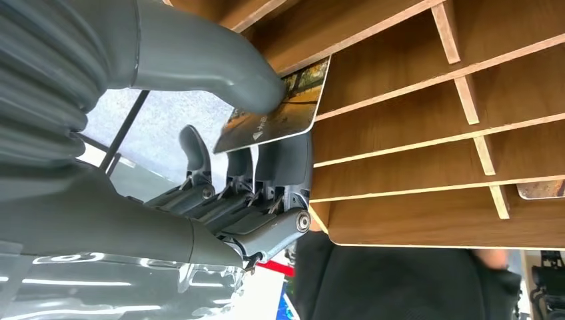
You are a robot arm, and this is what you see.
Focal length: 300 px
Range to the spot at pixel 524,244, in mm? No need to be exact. 155 mm
